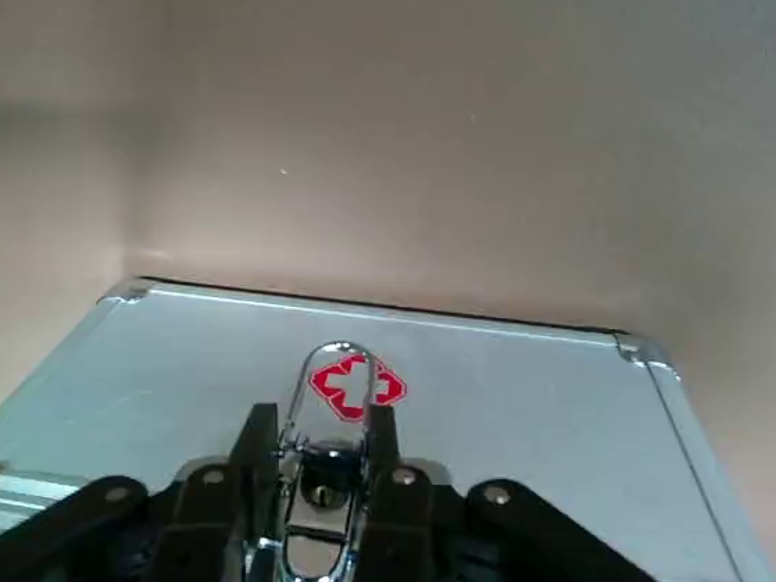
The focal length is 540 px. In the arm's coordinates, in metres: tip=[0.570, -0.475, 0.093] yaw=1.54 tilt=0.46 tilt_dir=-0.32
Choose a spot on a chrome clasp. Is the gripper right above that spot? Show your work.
Chrome clasp: at (318, 545)
Going straight down, the gripper lands at: (325, 433)
Offset right in the image ≈ 0.004 m
Offset up in the image ≈ -0.006 m
Image right, in the arm's axes = (cos(yaw), sin(yaw)) = (cos(1.54), sin(1.54)) = (0.031, 1.000)
Image up, in the arm's axes = (-sin(yaw), cos(yaw)) = (-1.000, 0.031)
Move = offset right × image right + offset up × image up = 0.004 × (0.031, 1.000) + (-0.006) × (-1.000, 0.031) = (0.006, 0.004) m
Target = tip + move = (0.570, -0.475) + (0.006, 0.004) = (0.576, -0.471) m
Distance to move = √(0.006² + 0.004²) = 0.007 m
Lined up (within 0.02 m)? 0.007 < 0.02, so yes
